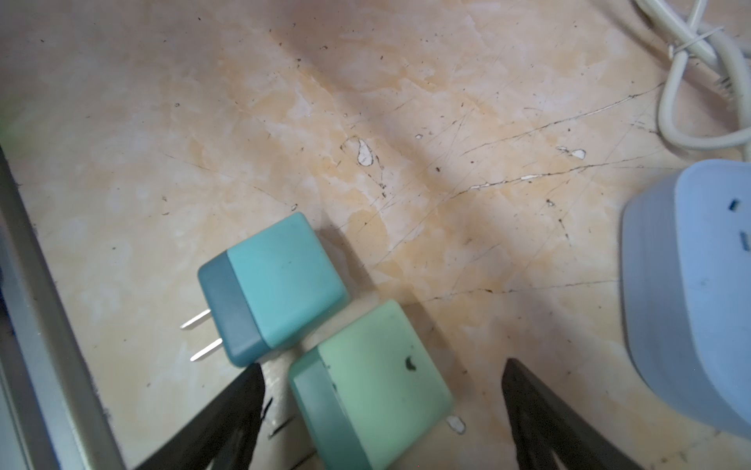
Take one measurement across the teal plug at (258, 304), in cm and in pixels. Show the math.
Physical span ≈ 4.1 cm
Edges: (228, 248), (281, 347)
Span in the image = √((281 − 228)² + (347 − 248)²) = 112 px
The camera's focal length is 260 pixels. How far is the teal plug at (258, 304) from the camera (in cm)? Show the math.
Distance = focal length × physical span ÷ span in the image = 260 × 4.1 ÷ 112 = 9.5 cm
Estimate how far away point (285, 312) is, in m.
0.094
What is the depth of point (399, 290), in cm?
12.4
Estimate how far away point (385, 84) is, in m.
0.166
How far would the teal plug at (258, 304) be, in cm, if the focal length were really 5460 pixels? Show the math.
Distance = focal length × physical span ÷ span in the image = 5460 × 4.1 ÷ 112 = 199.9 cm
